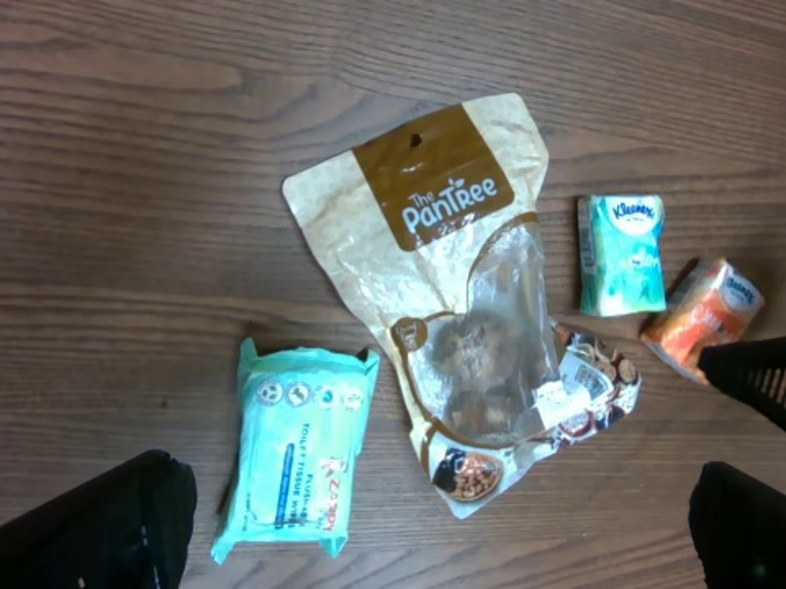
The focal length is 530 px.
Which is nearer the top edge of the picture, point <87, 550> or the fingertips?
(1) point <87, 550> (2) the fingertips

2

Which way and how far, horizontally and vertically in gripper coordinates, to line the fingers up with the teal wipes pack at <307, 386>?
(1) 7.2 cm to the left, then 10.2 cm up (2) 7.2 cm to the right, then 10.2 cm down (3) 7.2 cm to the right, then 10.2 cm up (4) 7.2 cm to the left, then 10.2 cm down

4

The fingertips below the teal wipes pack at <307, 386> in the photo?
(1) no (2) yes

2

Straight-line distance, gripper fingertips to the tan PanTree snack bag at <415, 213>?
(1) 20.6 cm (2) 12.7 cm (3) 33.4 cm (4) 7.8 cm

1

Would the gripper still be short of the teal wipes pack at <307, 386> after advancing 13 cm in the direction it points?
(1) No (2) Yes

2

